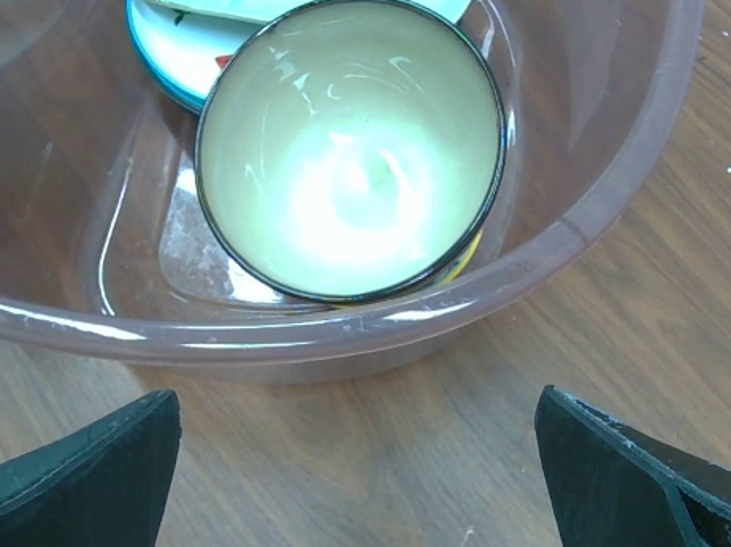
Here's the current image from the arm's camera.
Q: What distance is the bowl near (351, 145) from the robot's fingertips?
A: Looks like 0.188 m.
